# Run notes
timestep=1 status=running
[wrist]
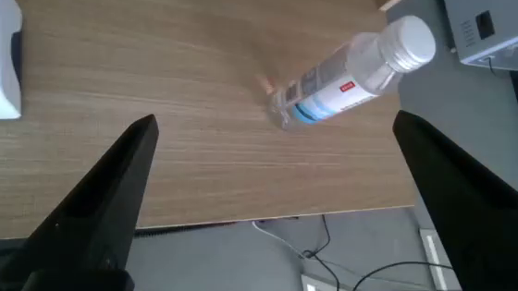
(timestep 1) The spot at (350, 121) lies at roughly 45.4 centimeters from the camera.
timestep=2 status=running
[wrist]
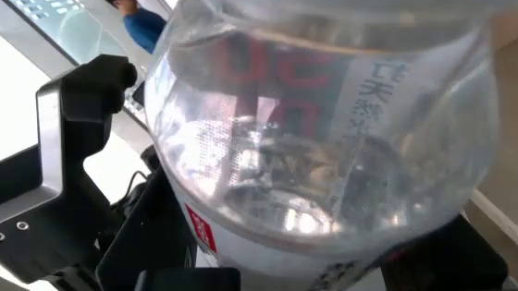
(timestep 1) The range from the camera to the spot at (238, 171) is 35.8 centimeters.
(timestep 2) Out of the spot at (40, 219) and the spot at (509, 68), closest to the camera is the spot at (40, 219).
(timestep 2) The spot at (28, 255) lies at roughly 23.2 centimeters from the camera.
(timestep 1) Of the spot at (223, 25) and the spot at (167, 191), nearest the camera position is the spot at (167, 191).
